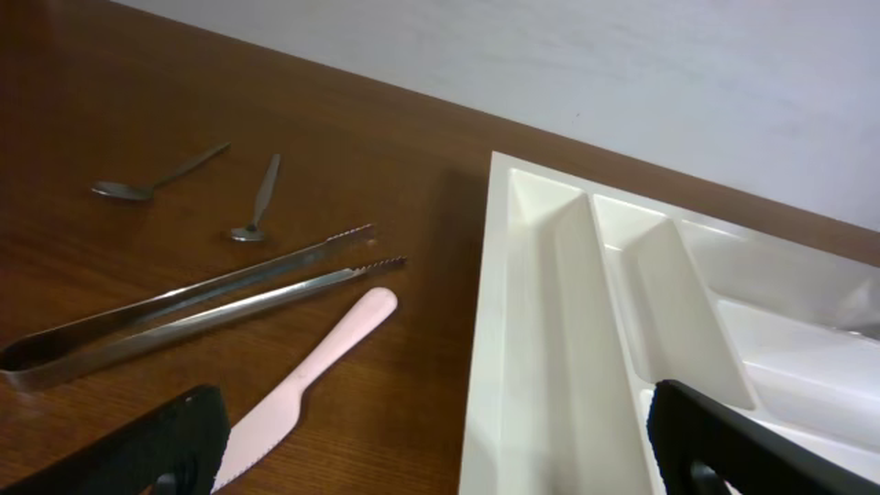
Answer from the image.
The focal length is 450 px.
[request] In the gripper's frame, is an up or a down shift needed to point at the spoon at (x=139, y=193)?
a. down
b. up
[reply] a
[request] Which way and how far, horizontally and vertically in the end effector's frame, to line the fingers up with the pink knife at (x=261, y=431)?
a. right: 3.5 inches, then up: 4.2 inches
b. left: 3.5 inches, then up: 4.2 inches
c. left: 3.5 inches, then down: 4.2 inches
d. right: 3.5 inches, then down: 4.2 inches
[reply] c
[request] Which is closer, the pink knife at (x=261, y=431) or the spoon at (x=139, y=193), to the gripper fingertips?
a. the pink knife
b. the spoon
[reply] a
